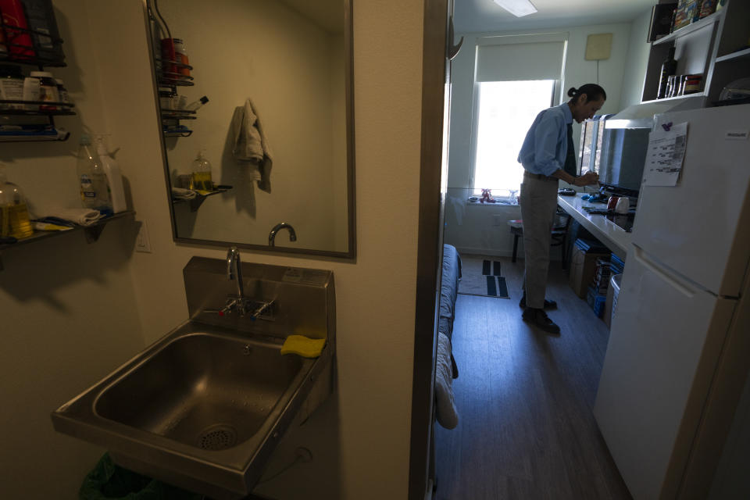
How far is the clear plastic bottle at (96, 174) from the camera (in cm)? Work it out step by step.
Opposite edges: (86, 133), (95, 210)
Physical size ≈ 24.7 cm
Size in the image = √((95 - 86)² + (210 - 133)²) = 78 px
Focal length ≈ 380 px
Distance = focal length · physical size / size in the image = 380 · 24.7 / 78 = 120.3 cm
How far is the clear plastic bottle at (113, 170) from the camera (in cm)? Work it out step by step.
Opposite edges: (101, 137), (120, 212)
Physical size ≈ 25.0 cm
Size in the image = √((120 - 101)² + (212 - 137)²) = 77 px
Distance = focal length · physical size / size in the image = 380 · 25.0 / 77 = 123.4 cm
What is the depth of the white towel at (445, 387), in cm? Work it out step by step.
Opposite edges: (438, 333), (448, 430)
Physical size ≈ 38.1 cm
Size in the image = √((448 - 438)² + (430 - 333)²) = 98 px
Distance = focal length · physical size / size in the image = 380 · 38.1 / 98 = 147.7 cm
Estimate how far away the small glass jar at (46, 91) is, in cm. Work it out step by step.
Opposite edges: (40, 70), (53, 111)
Physical size ≈ 11.3 cm
Size in the image = √((53 - 40)² + (111 - 70)²) = 43 px
Distance = focal length · physical size / size in the image = 380 · 11.3 / 43 = 99.9 cm
